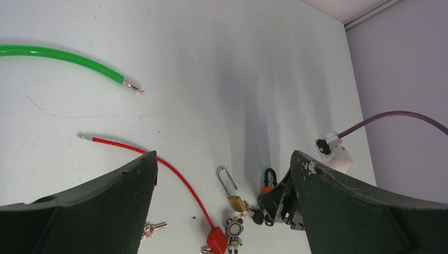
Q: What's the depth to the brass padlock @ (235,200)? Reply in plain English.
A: The distance between the camera and the brass padlock @ (235,200) comes out to 39.2 cm.
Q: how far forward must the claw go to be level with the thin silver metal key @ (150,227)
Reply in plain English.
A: Projected onto the approach axis, the distance from the fingertips to the thin silver metal key @ (150,227) comes to 1.7 cm.
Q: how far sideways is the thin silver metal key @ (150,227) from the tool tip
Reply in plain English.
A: The lateral shift required before the jaws line up with the thin silver metal key @ (150,227) is 10.6 cm left.
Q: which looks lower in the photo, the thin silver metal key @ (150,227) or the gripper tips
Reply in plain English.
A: The thin silver metal key @ (150,227) is lower in the photo.
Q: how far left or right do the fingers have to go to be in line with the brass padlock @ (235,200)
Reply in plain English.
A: The left/right displacement of the brass padlock @ (235,200) relative to the tool tip is 1.9 cm right.
